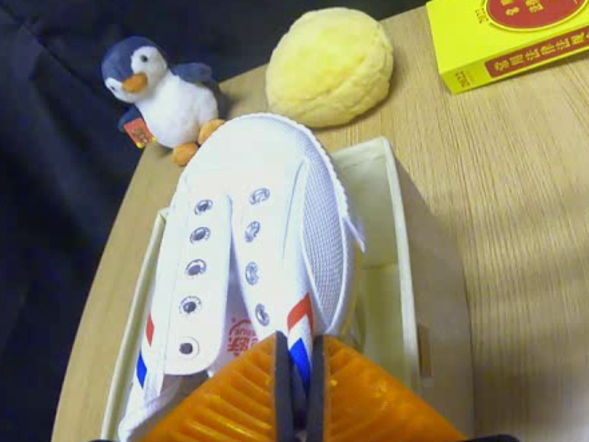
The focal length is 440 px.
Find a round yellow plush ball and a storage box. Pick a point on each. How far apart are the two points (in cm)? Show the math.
Round yellow plush ball: at (329, 70), depth ≈ 47.5 cm
Storage box: at (406, 323), depth ≈ 17.0 cm
Difference across the image ≈ 19.3 cm
Depth difference = 47.5 − 17.0 = 30.5 cm
Distance = √(difference across the image² + depth difference²) = √(19.3² + 30.5²) = 36.1 cm
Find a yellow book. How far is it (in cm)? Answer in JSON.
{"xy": [566, 3], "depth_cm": 39.9}
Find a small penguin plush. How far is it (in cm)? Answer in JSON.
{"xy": [168, 92], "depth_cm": 61.8}
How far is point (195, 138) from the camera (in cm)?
66.3
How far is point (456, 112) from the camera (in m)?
0.468
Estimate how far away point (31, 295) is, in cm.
77.8
